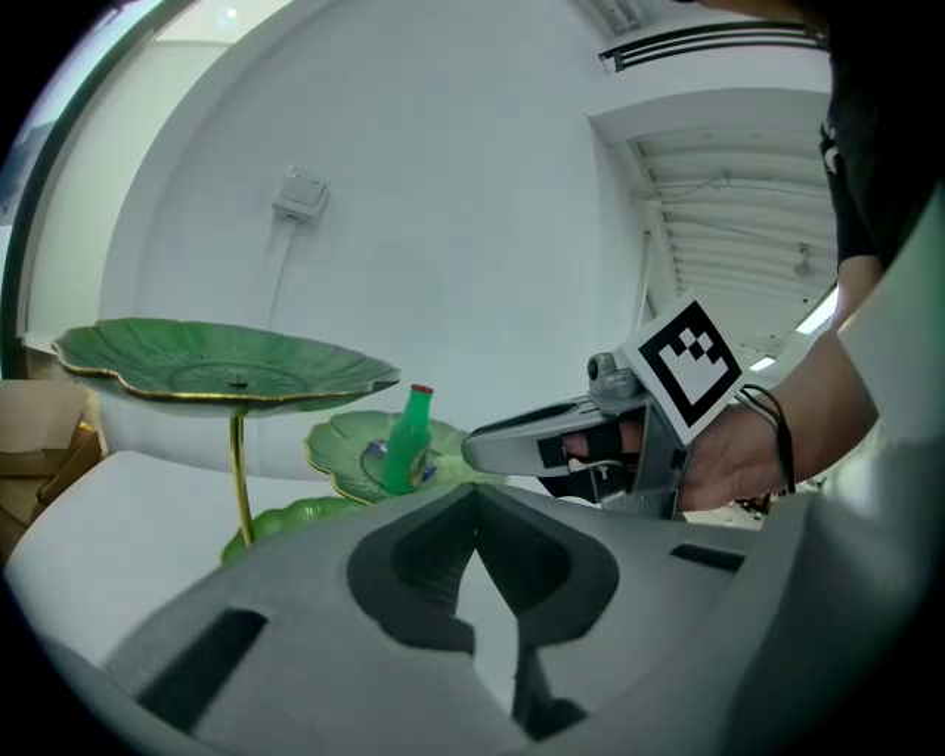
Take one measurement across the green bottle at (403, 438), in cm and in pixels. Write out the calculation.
Real size ≈ 3.3 cm
Endpoints: (390, 435), (429, 444)
Size in pixels = sqrt((429 - 390)^2 + (444 - 435)^2) = 40 px
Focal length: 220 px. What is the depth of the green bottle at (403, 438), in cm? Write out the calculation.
Depth = focal length * real size / size in pixels = 220 * 3.3 / 40 = 18.1 cm
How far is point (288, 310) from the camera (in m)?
0.335
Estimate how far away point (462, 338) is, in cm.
58.3
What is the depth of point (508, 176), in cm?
53.3
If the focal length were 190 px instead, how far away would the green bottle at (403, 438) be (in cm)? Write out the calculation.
Depth = focal length * real size / size in pixels = 190 * 3.3 / 40 = 15.7 cm
